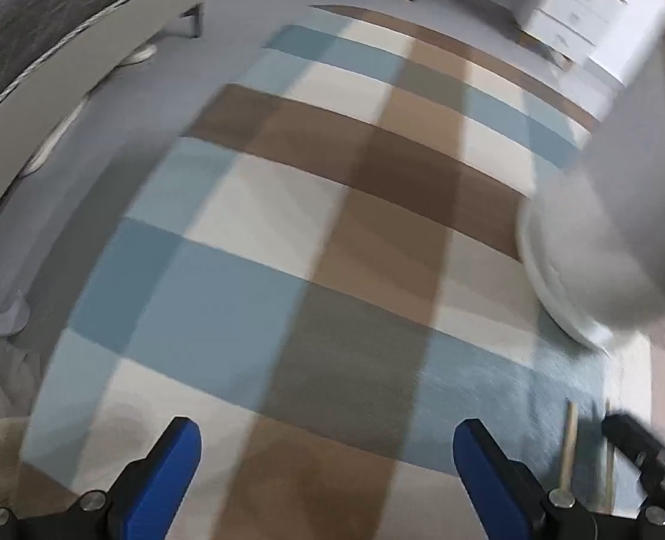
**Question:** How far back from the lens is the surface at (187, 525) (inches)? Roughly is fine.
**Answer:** 4 in

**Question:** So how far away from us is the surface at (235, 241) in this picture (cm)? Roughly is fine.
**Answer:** 17 cm

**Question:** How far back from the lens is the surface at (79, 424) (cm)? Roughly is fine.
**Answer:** 12 cm

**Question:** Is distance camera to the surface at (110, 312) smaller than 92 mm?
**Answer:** no

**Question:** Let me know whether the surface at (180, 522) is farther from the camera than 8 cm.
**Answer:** yes

